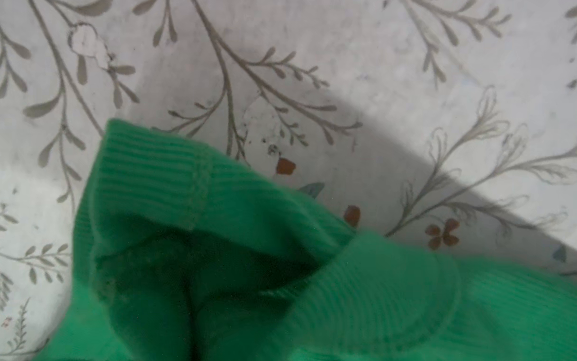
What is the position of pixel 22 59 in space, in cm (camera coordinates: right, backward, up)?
(-7.6, -7.3, 3.2)

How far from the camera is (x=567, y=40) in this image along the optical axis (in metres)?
0.109

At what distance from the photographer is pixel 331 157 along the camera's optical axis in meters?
0.110

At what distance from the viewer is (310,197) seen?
0.369 ft

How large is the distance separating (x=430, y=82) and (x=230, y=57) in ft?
0.193

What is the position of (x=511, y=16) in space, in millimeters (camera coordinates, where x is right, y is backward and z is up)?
(58, -102, 42)

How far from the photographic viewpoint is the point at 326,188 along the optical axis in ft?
0.376

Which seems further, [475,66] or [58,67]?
[475,66]

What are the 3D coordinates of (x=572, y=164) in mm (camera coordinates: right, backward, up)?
(84, -129, 6)

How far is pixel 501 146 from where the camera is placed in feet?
0.395

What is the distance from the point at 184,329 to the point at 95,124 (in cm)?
6.1

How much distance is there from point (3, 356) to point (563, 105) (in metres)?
0.222

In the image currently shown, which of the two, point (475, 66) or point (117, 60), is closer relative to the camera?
point (117, 60)

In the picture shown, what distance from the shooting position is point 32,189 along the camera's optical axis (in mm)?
90

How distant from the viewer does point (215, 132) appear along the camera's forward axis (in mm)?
97

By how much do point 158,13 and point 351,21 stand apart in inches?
2.11

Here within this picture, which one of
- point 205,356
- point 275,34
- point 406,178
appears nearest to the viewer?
point 205,356

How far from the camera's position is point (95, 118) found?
86 millimetres

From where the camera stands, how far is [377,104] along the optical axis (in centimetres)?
10.5

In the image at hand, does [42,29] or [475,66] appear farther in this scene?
[475,66]

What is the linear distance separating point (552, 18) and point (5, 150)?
16.3cm

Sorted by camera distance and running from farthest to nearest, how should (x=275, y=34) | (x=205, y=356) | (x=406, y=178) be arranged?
1. (x=406, y=178)
2. (x=275, y=34)
3. (x=205, y=356)

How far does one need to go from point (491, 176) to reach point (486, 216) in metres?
0.014
